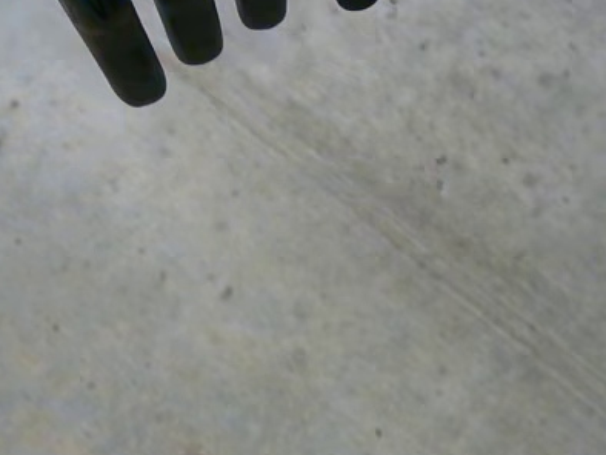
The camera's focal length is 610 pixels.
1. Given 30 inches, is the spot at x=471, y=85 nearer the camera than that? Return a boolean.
True
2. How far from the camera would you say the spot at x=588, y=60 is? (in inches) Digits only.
21.3
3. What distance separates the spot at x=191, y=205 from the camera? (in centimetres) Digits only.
55.8
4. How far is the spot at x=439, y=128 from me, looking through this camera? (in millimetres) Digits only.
543
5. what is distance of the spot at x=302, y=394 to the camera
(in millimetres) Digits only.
480
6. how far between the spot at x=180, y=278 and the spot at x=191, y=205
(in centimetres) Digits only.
6.9
